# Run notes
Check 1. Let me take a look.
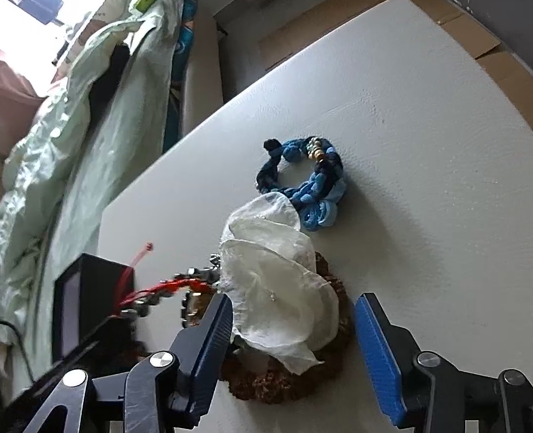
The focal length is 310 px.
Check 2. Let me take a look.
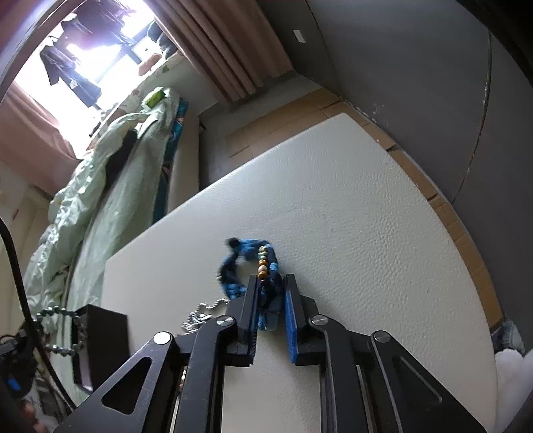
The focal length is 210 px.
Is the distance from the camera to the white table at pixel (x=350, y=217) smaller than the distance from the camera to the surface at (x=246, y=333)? no
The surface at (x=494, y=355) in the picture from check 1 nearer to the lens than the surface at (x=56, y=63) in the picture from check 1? yes
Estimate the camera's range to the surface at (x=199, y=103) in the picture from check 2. approx. 49.5 inches
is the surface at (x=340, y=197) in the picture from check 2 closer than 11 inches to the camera yes
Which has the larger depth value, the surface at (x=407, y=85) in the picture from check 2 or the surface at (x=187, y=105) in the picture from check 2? the surface at (x=187, y=105) in the picture from check 2
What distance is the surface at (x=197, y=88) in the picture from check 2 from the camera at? approx. 45.4 inches
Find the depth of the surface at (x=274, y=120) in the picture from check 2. approx. 39.1 inches
